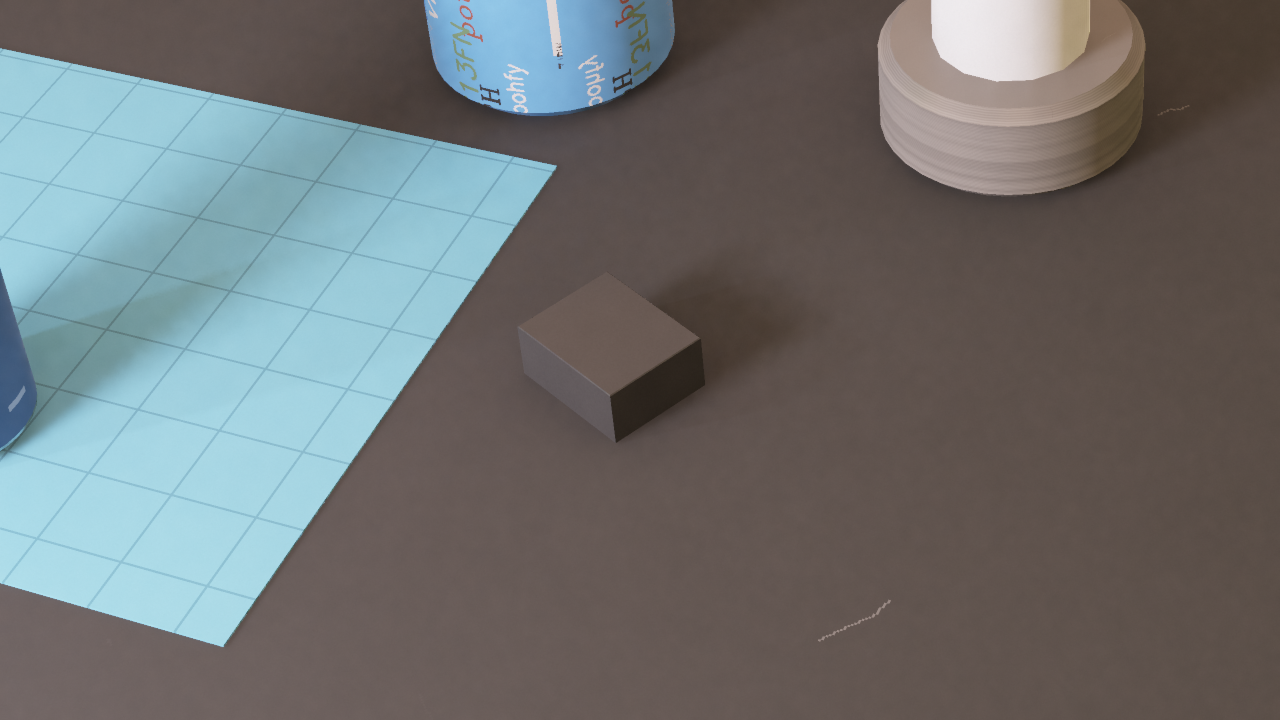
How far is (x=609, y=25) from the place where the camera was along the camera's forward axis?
0.94 metres

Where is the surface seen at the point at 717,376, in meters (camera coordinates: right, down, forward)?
(0.023, 0.005, 0.869)

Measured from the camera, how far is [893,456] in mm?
838

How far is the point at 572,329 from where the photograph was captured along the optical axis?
2.823ft

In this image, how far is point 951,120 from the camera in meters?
0.90

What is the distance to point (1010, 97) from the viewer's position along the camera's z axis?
899 mm

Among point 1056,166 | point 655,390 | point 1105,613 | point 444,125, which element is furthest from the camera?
point 444,125

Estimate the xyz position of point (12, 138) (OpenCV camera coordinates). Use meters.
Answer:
(-0.211, -0.075, 0.984)

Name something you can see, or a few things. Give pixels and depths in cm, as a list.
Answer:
- block [611, 356]: 85.0 cm

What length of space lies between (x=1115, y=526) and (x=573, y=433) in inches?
6.30

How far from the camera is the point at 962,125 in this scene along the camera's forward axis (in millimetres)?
900

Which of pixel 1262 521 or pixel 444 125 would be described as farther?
pixel 444 125

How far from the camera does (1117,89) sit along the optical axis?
903 millimetres

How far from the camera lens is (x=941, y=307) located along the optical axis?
2.897ft

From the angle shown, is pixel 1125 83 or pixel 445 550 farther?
pixel 1125 83

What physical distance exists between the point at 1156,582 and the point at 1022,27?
0.626 feet

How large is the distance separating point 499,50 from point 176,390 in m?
0.16

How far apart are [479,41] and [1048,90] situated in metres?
0.18
